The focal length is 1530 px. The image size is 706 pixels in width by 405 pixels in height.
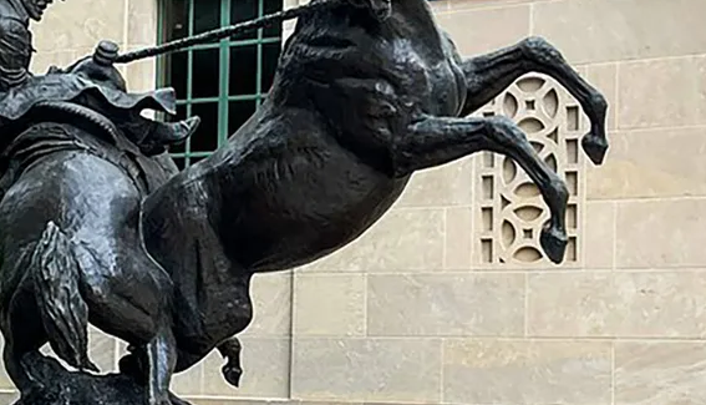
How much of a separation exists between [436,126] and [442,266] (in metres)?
7.09

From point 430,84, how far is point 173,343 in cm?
151

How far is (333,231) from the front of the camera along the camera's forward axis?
6.03 m

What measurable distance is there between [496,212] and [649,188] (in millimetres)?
1270

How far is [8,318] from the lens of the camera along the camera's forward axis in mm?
6228

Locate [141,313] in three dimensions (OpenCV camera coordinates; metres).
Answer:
(-0.85, 0.45, 6.14)

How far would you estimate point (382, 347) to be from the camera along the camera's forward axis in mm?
12938

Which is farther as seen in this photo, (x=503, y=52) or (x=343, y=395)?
(x=343, y=395)

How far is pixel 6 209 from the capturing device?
6.37m

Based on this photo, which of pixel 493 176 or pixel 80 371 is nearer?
pixel 80 371

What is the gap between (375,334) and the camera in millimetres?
12980

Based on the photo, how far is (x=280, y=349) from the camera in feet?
44.1

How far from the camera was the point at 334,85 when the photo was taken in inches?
231

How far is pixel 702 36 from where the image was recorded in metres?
12.0

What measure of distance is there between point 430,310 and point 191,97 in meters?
3.26

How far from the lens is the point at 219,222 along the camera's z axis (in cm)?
623

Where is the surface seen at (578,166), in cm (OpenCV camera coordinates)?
(180, -29, 1241)

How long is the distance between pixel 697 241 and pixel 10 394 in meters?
6.49

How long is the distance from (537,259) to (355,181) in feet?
21.9

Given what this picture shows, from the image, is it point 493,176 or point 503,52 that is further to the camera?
point 493,176

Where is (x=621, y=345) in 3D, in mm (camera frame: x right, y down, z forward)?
(2090, 1114, 12113)
